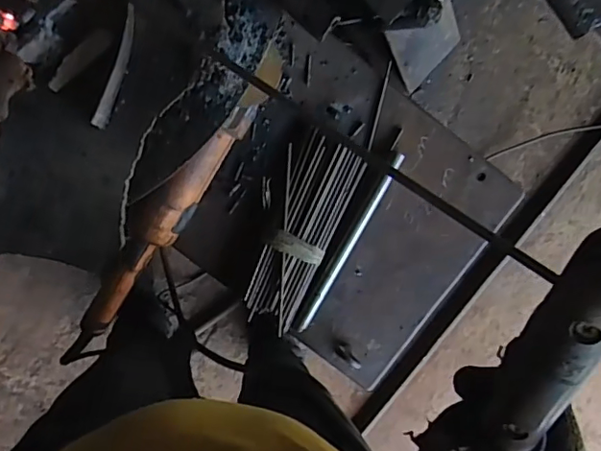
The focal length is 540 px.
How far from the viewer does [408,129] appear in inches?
26.03

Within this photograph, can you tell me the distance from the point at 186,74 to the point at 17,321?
1019 millimetres

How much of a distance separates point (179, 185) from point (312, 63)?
220mm

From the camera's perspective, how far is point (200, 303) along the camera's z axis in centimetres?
118.4

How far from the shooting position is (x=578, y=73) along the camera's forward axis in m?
1.183

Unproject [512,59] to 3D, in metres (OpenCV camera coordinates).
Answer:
(0.458, -0.361, 1.170)

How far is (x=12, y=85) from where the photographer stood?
0.258 metres

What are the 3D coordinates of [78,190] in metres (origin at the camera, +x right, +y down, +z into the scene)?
(-0.136, -0.021, 0.331)

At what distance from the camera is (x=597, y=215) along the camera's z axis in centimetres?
124.3

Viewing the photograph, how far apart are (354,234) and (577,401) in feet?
3.543

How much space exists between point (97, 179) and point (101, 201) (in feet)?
0.043

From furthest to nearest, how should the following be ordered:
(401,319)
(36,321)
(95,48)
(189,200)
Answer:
(36,321), (401,319), (189,200), (95,48)

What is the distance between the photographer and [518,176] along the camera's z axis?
3.980 ft

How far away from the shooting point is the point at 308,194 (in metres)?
0.649

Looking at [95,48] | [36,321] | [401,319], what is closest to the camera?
[95,48]

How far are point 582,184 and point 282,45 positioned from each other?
0.893 m

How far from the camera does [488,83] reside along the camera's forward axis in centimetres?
117.9

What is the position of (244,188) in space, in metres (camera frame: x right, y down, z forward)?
(-0.068, -0.045, 0.656)

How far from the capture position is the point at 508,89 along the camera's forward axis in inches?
46.49

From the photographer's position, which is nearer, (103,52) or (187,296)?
(103,52)

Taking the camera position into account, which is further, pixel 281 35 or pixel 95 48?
pixel 281 35

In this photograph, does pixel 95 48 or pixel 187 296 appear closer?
pixel 95 48

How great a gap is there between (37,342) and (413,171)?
91.4 cm
